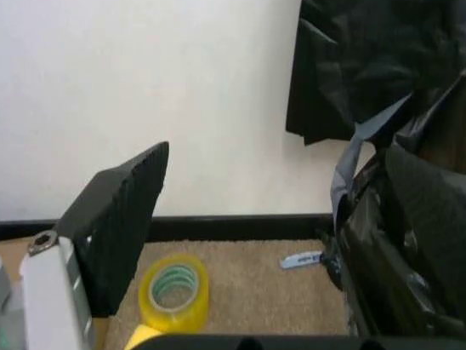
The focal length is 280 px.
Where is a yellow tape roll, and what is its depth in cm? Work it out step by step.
Location: (179, 270)
Endpoints: (139, 293), (208, 293)
Apparent size = 208 - 139 = 69 px
True size: about 12.1 cm
Depth = focal length * true size / apparent size = 280 * 12.1 / 69 = 49.1 cm
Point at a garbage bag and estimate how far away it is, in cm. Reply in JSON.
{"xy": [394, 16], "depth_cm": 43.9}
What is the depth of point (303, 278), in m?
0.582
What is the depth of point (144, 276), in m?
0.504
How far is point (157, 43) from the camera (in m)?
0.482
